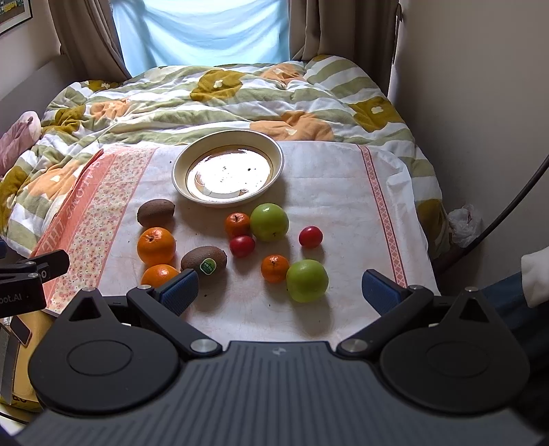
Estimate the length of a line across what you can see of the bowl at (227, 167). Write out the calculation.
Actual size ≈ 19.7 cm
Opposite edges: (172, 182), (283, 154)
Size in the image = √((283 - 172)² + (182 - 154)²) = 114 px
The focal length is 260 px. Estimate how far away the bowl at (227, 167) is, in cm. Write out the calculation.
Distance = focal length × actual size / size in the image = 260 × 19.7 / 114 = 44.9 cm
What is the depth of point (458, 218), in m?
0.713
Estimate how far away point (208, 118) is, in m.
0.911
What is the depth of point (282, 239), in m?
0.373
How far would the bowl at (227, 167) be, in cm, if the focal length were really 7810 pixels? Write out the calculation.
Distance = focal length × actual size / size in the image = 7810 × 19.7 / 114 = 1349.6 cm
